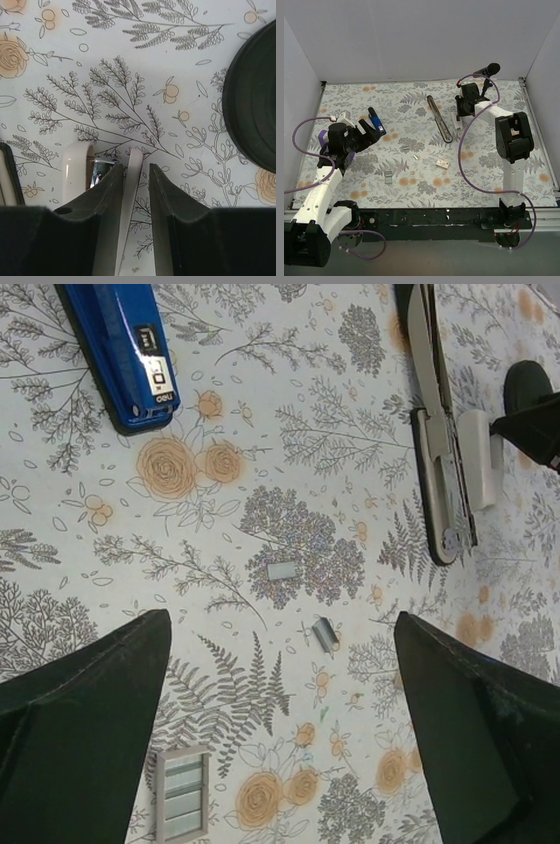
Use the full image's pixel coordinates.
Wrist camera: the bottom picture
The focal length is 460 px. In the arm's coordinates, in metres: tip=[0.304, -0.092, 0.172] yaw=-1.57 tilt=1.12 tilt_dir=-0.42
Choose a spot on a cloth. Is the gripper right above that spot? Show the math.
Cloth: at (236, 737)
Where the gripper would land: (117, 616)
Gap right in the picture ≈ 0.085 m
Gap up in the picture ≈ -0.083 m
Picture right, in the arm's axes = (cos(yaw), sin(yaw)) = (cos(-1.57), sin(-1.57)) = (0.001, -1.000)
Picture up, in the arm's axes = (-sin(yaw), cos(yaw)) = (1.000, 0.001)
Move = gap right × picture right + gap up × picture up = 0.085 × (0.001, -1.000) + (-0.083) × (1.000, 0.001) = (-0.083, -0.085) m
Goal = tip + move = (0.304, -0.092) + (-0.083, -0.085) = (0.221, -0.177) m
Distance to move = √((-0.083)² + (-0.085)²) = 0.119 m
Lined up (within 0.02 m)? 0.119 ≥ 0.02, so no
